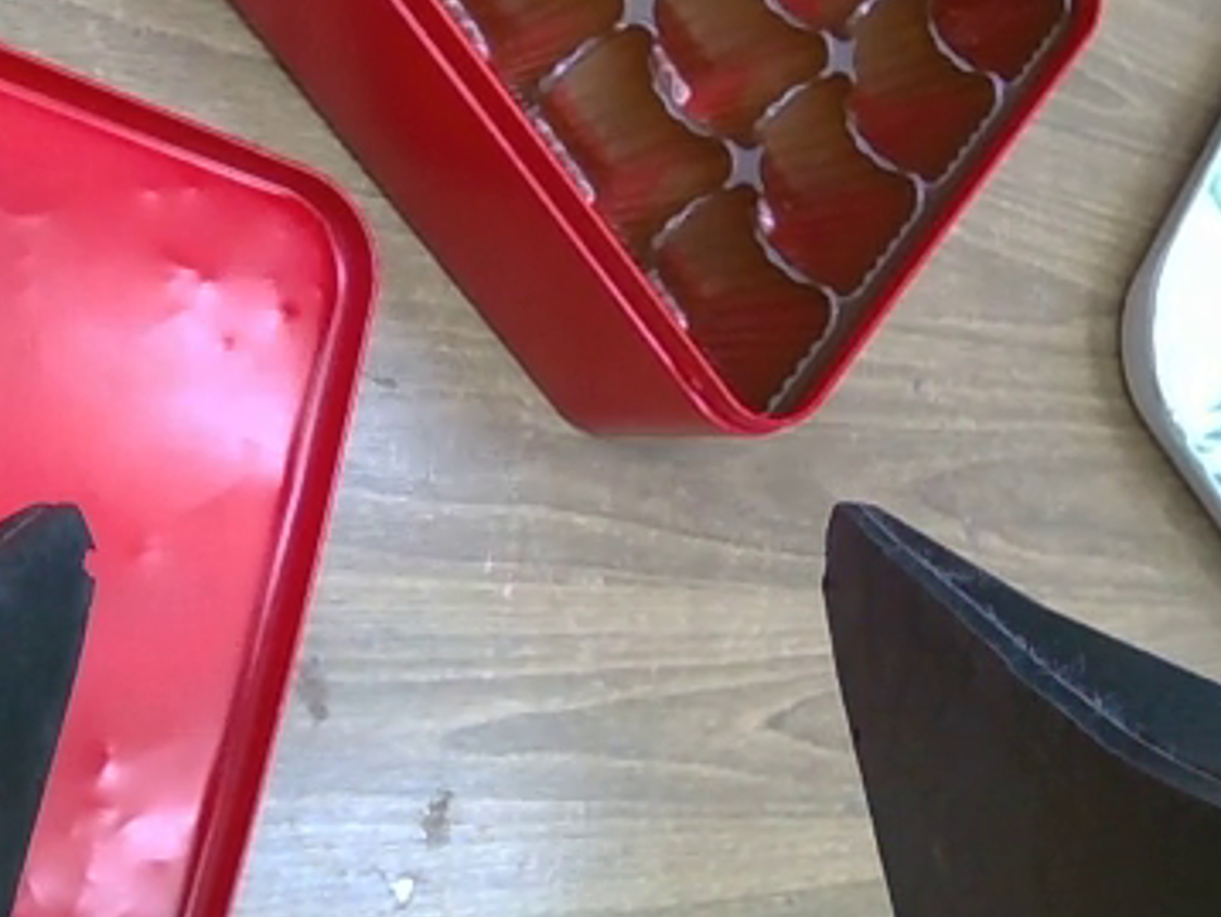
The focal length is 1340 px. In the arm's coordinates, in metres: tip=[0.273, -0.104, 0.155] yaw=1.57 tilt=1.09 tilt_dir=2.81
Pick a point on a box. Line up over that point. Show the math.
Box: pixel (428, 148)
Where the gripper would land: (103, 533)
Offset right in the image ≈ 0.057 m
Offset up in the image ≈ 0.079 m
Image right, in the arm's axes = (cos(yaw), sin(yaw)) = (cos(1.57), sin(1.57)) = (0.001, 1.000)
Image up, in the arm's axes = (-sin(yaw), cos(yaw)) = (-1.000, 0.001)
Move = offset right × image right + offset up × image up = 0.057 × (0.001, 1.000) + 0.079 × (-1.000, 0.001) = (-0.079, 0.057) m
New position = tip + move = (0.273, -0.104) + (-0.079, 0.057) = (0.194, -0.047) m
Length of the move = √((-0.079)² + 0.057²) = 0.097 m
Already lined up (within 0.02 m)? 0.097 ≥ 0.02, so no
